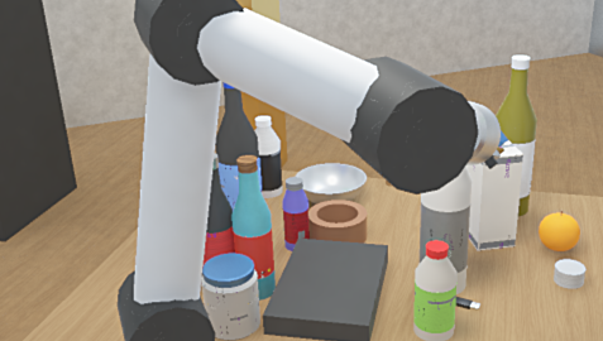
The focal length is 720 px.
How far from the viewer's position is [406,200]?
1437 millimetres

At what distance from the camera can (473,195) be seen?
48.77 inches

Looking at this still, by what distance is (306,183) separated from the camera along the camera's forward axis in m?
1.473

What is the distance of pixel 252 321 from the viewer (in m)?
1.045

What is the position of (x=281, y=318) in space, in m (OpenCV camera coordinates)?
(-0.029, 0.215, 1.038)

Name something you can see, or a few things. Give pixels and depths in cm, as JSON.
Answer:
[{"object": "bottle", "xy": [295, 212], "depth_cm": 124.0}, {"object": "bowl", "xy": [331, 182], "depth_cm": 149.3}]

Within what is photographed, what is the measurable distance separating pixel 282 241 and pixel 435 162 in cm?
75.1

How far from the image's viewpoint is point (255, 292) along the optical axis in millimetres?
1040

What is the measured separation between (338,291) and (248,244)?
154 mm

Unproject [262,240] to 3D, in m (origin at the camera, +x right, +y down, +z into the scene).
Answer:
(-0.060, 0.107, 1.099)

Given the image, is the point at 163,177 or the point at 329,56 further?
the point at 163,177

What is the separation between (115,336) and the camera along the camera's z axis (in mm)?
1071

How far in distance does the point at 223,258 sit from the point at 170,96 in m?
0.426

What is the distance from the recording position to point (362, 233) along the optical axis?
127.4cm

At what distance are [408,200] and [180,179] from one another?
803mm

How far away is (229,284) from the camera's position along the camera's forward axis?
3.302 feet
